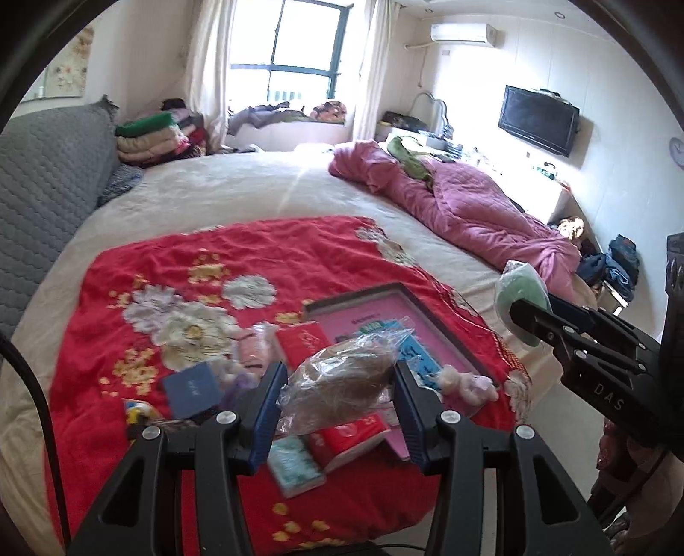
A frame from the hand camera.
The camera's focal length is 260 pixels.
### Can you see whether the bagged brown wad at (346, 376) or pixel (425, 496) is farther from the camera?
pixel (425, 496)

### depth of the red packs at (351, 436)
around 248 millimetres

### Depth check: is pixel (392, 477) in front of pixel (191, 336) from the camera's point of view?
yes

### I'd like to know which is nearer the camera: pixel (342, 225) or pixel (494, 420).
pixel (494, 420)

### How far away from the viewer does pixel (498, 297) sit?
around 166 millimetres

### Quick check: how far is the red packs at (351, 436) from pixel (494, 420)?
around 280 millimetres

